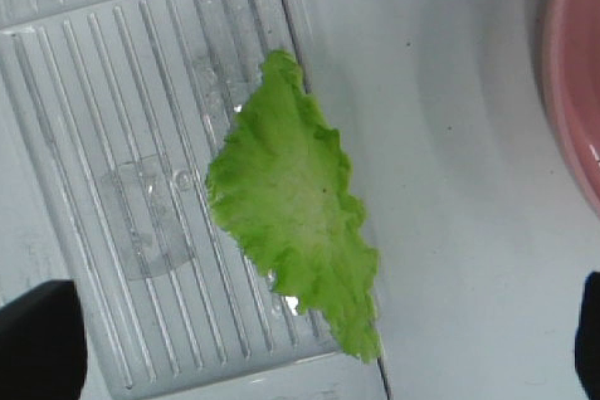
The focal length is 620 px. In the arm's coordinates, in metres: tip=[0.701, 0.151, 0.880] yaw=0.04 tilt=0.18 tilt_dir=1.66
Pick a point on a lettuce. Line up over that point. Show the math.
Lettuce: pixel (278, 175)
Spot straight below the gripper: (328, 189)
Gap right in the picture ≈ -0.020 m
Gap up in the picture ≈ -0.001 m
Picture right, in the arm's axes = (cos(yaw), sin(yaw)) = (cos(0.04), sin(0.04)) = (0.999, 0.040)
Picture up, in the arm's axes = (-sin(yaw), cos(yaw)) = (-0.040, 0.999)
Move = gap right × picture right + gap up × picture up = -0.020 × (0.999, 0.040) + (-0.001) × (-0.040, 0.999) = (-0.020, -0.002) m
Target = tip + move = (0.701, 0.151) + (-0.020, -0.002) = (0.681, 0.149) m
Length of the move = √((-0.020)² + (-0.002)²) = 0.02010 m
Lined up to begin with (within 0.02 m)? 0.02010 ≥ 0.02, so no
